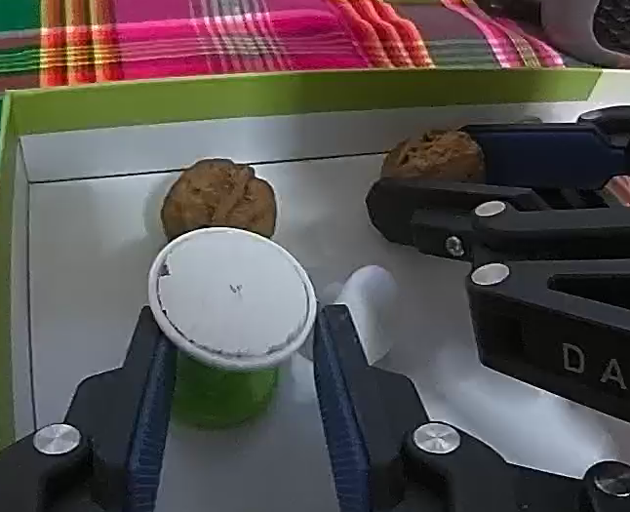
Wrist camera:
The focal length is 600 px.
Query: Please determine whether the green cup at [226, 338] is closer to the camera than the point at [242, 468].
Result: Yes
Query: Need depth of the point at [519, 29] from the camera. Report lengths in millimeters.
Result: 276 millimeters
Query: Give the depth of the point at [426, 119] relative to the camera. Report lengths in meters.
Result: 0.188 meters
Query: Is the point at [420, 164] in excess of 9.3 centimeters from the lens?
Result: Yes
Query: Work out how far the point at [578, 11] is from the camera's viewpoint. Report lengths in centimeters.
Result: 24.3 centimeters
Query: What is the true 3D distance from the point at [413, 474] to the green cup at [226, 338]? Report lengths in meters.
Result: 0.042 meters
